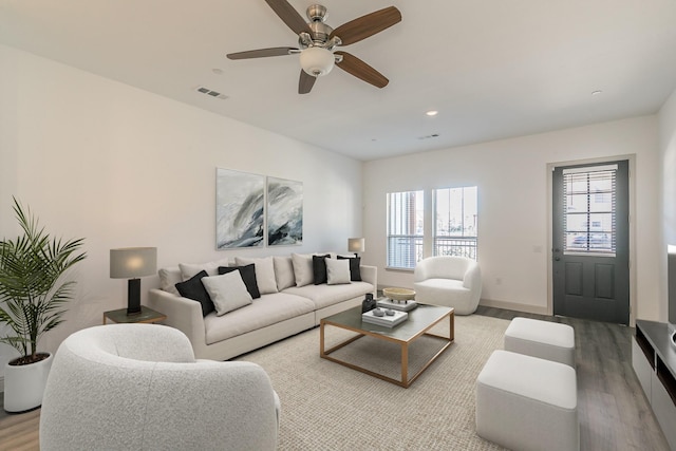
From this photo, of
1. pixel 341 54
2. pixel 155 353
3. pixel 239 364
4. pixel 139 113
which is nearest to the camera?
pixel 239 364

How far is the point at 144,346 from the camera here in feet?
5.07

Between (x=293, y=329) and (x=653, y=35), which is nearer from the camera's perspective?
(x=653, y=35)

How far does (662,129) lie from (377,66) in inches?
145

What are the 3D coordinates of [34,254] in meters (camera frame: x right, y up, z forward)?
(-2.27, -0.21, 2.25)

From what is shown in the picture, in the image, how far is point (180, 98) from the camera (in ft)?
11.5

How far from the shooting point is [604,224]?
167 inches

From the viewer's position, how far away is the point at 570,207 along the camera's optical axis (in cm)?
448

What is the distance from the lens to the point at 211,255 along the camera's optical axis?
155 inches

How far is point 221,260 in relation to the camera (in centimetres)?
383

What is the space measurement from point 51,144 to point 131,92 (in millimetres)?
917

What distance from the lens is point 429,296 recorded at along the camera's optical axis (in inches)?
186

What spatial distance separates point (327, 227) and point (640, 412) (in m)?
4.48

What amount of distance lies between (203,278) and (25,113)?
6.75ft

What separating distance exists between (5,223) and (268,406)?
2.84 meters

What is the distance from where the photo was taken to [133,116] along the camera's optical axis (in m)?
3.21

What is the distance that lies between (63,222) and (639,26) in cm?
496

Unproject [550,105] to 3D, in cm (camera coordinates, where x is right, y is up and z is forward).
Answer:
(254, 144, 360)

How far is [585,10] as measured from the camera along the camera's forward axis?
2.03 m

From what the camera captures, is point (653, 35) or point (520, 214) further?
point (520, 214)

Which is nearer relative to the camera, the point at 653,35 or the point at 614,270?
the point at 653,35

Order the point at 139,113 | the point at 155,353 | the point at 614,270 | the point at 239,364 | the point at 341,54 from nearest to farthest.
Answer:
the point at 239,364 → the point at 155,353 → the point at 341,54 → the point at 139,113 → the point at 614,270

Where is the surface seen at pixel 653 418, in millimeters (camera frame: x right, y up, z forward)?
(2173, -1332, 2074)
